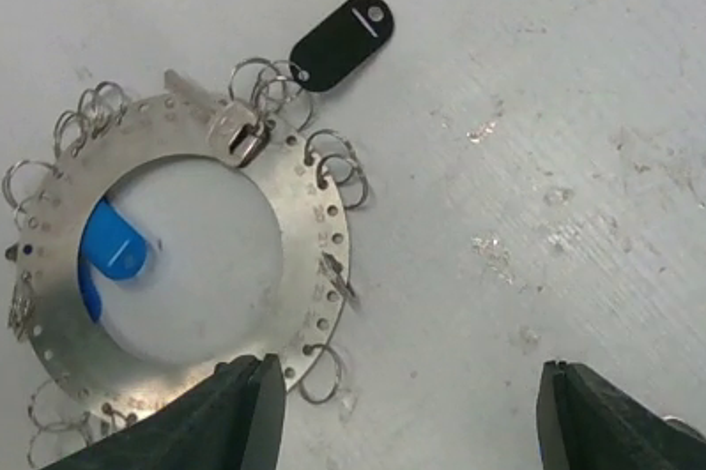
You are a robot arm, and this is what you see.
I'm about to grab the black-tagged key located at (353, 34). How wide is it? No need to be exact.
roughly 22 millimetres

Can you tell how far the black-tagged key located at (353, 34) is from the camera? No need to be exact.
roughly 304 millimetres

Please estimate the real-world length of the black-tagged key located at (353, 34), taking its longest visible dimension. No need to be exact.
roughly 48 millimetres

